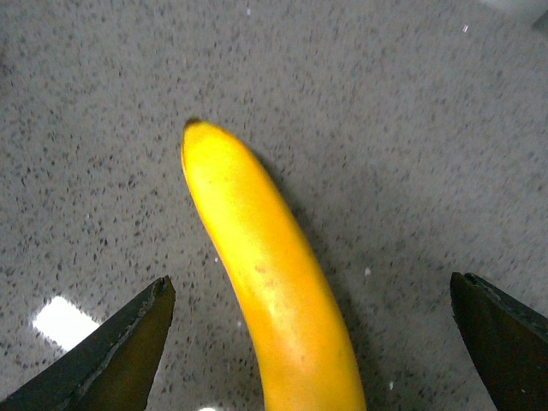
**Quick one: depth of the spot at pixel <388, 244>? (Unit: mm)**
Roughly 157 mm from the viewpoint.

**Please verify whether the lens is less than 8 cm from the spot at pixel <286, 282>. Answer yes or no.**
No

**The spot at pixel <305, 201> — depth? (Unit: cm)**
The depth is 16.1 cm.

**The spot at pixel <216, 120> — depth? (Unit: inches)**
Roughly 6.7 in from the viewpoint.

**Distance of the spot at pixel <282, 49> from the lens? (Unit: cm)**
Looks like 18.4 cm.

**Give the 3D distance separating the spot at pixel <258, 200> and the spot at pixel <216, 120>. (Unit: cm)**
Somewhere around 6.5 cm.

